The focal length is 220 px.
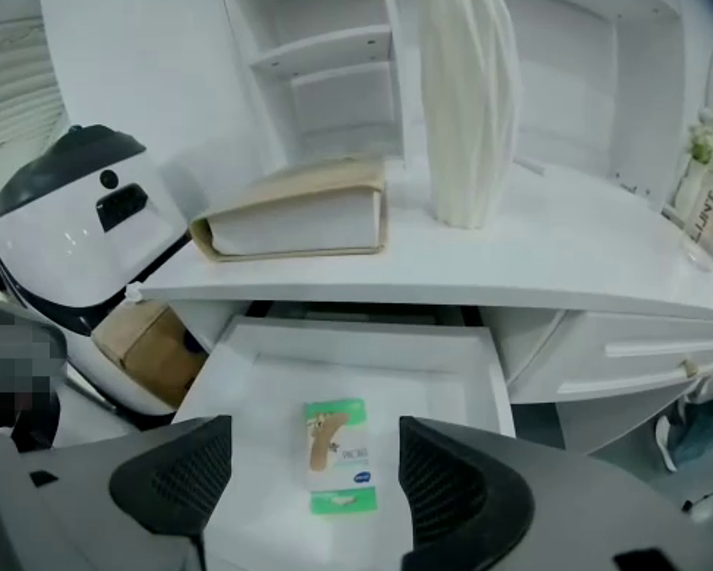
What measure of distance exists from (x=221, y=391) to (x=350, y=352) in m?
0.182

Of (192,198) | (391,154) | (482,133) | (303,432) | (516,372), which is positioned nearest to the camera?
(482,133)

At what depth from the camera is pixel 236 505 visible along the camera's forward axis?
0.511 ft

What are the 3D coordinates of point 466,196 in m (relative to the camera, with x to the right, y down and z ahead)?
(0.085, -0.068, 0.162)

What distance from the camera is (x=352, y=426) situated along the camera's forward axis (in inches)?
8.66

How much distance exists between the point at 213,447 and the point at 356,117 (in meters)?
0.701

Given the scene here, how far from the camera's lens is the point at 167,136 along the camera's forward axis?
565 millimetres

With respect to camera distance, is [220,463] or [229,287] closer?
[220,463]

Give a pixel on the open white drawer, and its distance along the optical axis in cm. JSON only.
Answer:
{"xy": [278, 372], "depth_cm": 30.2}

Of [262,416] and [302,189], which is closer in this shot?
[302,189]

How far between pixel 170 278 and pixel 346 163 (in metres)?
0.215

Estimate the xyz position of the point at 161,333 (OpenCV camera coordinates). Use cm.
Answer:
(-30.7, 7.0, 26.5)

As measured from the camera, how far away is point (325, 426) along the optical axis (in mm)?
220

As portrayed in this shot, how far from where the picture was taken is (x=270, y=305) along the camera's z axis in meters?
0.409

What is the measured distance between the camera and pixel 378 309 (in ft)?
1.288

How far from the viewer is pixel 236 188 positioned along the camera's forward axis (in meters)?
0.690

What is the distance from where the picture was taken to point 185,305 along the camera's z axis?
8.62 inches

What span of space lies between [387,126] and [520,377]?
2.045ft
